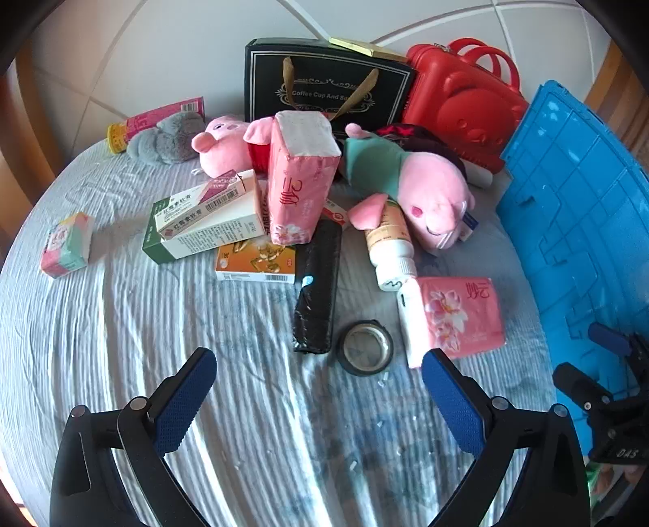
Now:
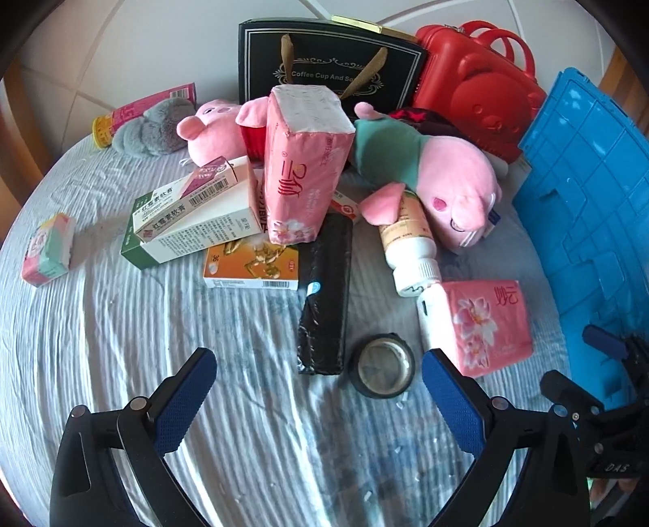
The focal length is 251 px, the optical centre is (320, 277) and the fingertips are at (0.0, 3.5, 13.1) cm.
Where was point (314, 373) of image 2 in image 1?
[306, 351]
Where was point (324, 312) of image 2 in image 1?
[316, 300]
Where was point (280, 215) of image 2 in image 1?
[281, 220]
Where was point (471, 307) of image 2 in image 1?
[443, 299]
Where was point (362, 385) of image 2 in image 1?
[348, 363]
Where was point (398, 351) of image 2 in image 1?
[379, 336]
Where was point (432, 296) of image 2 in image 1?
[409, 290]
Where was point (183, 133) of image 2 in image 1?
[197, 146]
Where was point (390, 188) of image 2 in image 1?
[374, 198]
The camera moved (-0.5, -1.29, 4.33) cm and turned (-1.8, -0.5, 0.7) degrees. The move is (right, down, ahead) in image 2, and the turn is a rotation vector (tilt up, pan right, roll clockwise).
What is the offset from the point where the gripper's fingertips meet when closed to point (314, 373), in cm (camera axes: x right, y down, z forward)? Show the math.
Match in image 1: (306, 351)
Lens distortion: too large to triangulate
Depth ≈ 17.9 cm
Right of the camera ≈ -0.5 cm
Down from the camera ≈ 7.2 cm
From the fingertips = (right, down, depth) - fingertips = (-0.5, 7.2, 17.9) - (0.0, 3.5, 13.1) = (-0.5, 3.7, 4.8) cm
Would closing now pinch that exact spot? no
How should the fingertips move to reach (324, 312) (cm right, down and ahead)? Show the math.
Match in image 1: (316, 300)
Lens distortion: small
With the camera's turn undone = (316, 300) rotated by (1.8, 0.5, -0.7) degrees = (318, 292)
Shift in y = 292 - 312 = -20 px
Pixels from centre = 292 - 277 = 15 px
Depth = (focal length · move down - pixels from centre · move ahead) / shift = (251 · (-1.29) - 15 · 4.33) / (-20) = (-323.79 - 64.95) / (-20) = -388.74 / (-20) = 19.4 cm
Right of the camera = (x - centre x) · depth / focal length = (324 - 320) · 19.4 / 251 = 0.3 cm
Down from the camera = (y - centre y) · depth / focal length = (312 - 277) · 19.4 / 251 = 2.7 cm
From the fingertips = (right, down, depth) - fingertips = (0.3, 2.7, 19.4) - (0.0, 3.5, 13.1) = (0.3, -0.8, 6.3) cm
Would closing now pinch that exact spot? no
